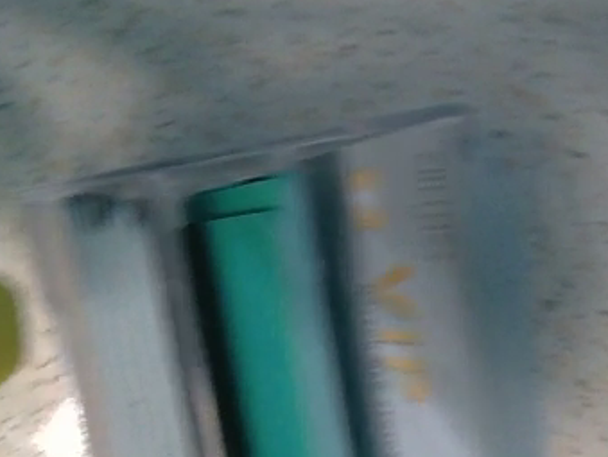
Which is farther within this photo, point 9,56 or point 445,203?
point 9,56

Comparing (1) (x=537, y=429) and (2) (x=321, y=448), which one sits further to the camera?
(1) (x=537, y=429)

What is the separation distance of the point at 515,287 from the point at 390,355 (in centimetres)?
6.1

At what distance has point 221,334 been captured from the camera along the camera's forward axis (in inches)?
6.24

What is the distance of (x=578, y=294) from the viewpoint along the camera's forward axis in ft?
0.575

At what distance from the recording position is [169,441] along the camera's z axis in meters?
0.144

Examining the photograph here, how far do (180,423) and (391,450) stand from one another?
0.043 m

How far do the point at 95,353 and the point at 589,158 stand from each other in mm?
125

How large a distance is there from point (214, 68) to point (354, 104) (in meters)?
0.039

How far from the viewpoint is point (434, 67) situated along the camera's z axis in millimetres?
181

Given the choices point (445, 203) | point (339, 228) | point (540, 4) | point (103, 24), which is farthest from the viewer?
point (103, 24)

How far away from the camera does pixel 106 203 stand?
0.144 metres

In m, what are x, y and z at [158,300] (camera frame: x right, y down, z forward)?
(-0.029, 0.014, 0.143)

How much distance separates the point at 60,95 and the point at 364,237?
11.4cm

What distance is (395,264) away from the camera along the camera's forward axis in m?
0.128

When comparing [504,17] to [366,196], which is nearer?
[366,196]

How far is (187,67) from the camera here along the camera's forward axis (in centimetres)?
19.7

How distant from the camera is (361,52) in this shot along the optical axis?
0.185 m

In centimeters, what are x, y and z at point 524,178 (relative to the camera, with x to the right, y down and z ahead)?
(5.7, -1.3, 17.7)

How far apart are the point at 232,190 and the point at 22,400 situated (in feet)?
0.379

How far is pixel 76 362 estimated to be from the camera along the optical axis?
0.151m

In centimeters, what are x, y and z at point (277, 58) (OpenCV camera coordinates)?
(-0.7, -4.4, 19.1)

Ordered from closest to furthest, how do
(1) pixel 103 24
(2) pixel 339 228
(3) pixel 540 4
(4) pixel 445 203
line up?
(4) pixel 445 203 < (2) pixel 339 228 < (3) pixel 540 4 < (1) pixel 103 24
